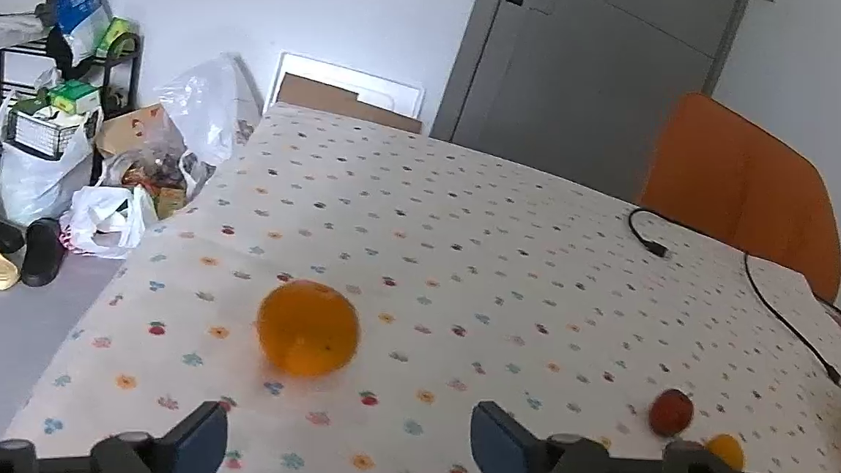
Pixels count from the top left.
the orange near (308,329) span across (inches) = 1.6
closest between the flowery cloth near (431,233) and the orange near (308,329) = orange
